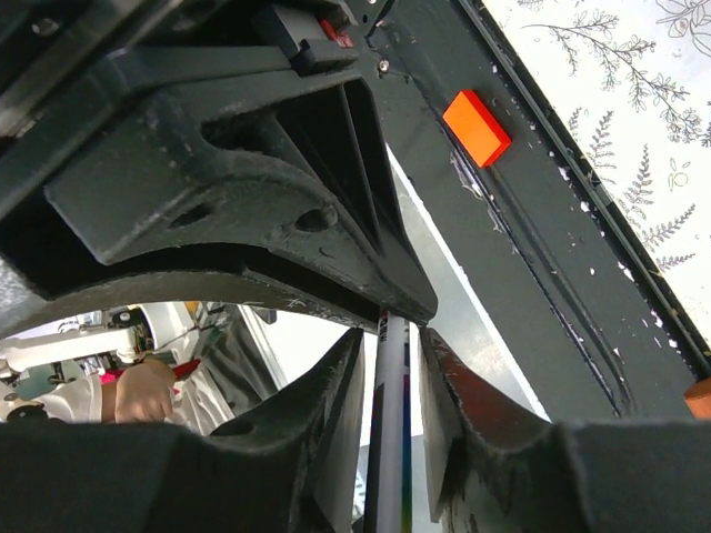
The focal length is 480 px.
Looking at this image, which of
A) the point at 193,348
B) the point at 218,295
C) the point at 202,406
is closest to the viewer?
the point at 218,295

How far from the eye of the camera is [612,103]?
0.272 metres

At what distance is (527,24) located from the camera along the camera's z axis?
0.300m

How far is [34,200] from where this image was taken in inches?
2.64

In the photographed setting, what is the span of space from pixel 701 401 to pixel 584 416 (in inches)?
3.80

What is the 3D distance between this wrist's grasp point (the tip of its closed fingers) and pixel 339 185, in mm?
48

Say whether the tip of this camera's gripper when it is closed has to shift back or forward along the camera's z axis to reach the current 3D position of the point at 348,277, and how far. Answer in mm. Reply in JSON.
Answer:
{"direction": "back", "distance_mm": 25}

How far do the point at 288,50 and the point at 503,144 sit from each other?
0.261m

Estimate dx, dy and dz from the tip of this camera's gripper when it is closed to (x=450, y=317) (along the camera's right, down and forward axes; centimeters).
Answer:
(7.3, 2.5, 27.1)

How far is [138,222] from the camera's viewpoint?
0.063m

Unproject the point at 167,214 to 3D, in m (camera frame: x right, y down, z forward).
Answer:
(-0.024, -0.007, 0.063)

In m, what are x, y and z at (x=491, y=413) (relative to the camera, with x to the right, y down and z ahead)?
(0.022, 0.024, 0.077)

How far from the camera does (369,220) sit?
13.6 cm

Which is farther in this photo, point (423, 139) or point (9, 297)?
point (423, 139)

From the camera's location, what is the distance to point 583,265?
1.022ft

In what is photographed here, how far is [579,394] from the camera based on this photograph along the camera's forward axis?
337 mm

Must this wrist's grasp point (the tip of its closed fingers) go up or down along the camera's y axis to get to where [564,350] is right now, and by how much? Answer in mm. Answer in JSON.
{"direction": "down", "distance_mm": 41}

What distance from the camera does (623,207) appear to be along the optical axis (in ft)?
0.925

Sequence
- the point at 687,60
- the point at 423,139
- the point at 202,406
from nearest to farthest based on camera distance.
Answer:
the point at 687,60 → the point at 423,139 → the point at 202,406

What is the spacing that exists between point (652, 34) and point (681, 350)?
183 millimetres

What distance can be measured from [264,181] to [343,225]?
37 mm

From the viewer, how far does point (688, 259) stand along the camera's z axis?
0.856ft

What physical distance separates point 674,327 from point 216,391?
101.4 cm

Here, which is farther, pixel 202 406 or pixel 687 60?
pixel 202 406

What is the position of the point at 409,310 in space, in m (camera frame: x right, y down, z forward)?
(0.017, 0.014, 0.149)

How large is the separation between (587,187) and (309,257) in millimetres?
249

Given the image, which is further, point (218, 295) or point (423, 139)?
point (423, 139)
